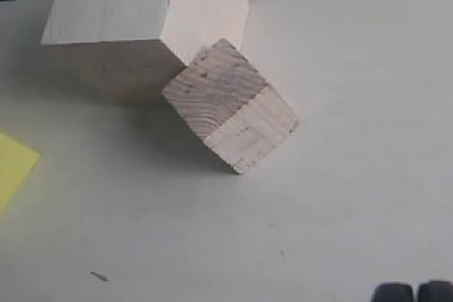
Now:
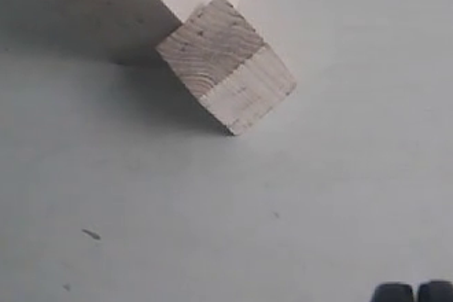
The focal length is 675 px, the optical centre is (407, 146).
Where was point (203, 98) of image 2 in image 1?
[208, 138]
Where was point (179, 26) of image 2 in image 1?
[183, 69]
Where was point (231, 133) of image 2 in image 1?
[235, 172]
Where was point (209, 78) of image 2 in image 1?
[213, 119]
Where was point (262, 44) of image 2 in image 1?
[265, 84]
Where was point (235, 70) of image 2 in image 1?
[238, 111]
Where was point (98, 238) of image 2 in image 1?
[105, 280]
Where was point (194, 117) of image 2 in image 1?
[199, 158]
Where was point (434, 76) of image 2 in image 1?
[435, 110]
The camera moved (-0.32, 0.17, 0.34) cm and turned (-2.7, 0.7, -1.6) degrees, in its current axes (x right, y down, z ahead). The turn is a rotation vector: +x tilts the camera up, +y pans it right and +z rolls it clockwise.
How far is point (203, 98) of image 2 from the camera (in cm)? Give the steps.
Same point in image 1: (208, 138)
Lens distortion: small
Corrected for the turn = (208, 138) rotated by (2.7, -0.7, 1.6) degrees = (199, 100)
Parallax in x = 199 − 203 = -4 px, too small to triangulate
Depth ≈ 36.7 cm
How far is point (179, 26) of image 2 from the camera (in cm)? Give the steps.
Same point in image 1: (183, 69)
Lens distortion: small
Corrected for the turn = (183, 69) rotated by (2.7, -0.7, 1.6) degrees = (175, 30)
Parallax in x = 175 − 179 = -4 px, too small to triangulate
Depth ≈ 39.4 cm
